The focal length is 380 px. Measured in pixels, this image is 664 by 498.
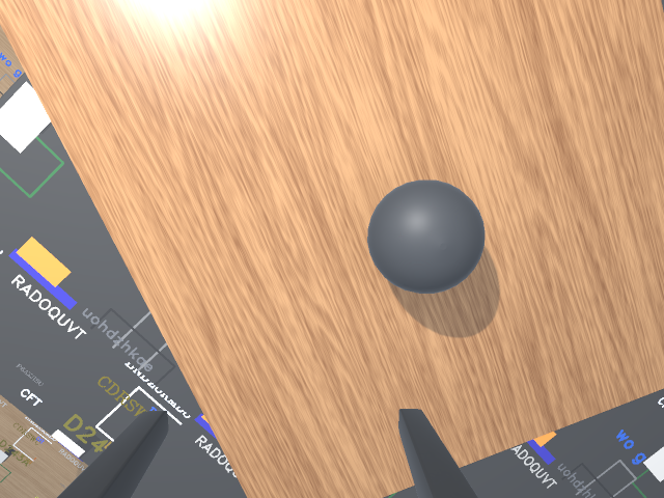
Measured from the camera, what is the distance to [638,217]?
261 millimetres

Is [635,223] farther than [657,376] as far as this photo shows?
No

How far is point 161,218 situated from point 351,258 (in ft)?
0.420

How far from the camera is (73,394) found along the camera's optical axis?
0.868 ft

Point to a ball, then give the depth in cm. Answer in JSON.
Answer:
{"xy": [425, 237], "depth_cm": 18.9}

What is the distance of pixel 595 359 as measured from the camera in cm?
27.8

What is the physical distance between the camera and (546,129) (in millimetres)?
247

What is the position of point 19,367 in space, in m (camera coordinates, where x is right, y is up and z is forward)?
(-0.216, -0.082, 0.259)

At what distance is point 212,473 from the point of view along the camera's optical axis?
0.920 feet

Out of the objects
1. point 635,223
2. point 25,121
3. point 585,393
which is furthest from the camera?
point 585,393

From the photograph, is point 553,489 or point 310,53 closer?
point 310,53

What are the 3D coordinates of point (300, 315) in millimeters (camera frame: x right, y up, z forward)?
(-22, -47, 262)

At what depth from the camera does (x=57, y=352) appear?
25.9 cm

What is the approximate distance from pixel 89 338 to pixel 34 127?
0.141m

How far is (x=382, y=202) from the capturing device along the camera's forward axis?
213mm

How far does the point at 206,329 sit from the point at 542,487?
0.287m

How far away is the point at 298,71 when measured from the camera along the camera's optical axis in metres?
0.234

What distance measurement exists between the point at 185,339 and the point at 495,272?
0.221 meters
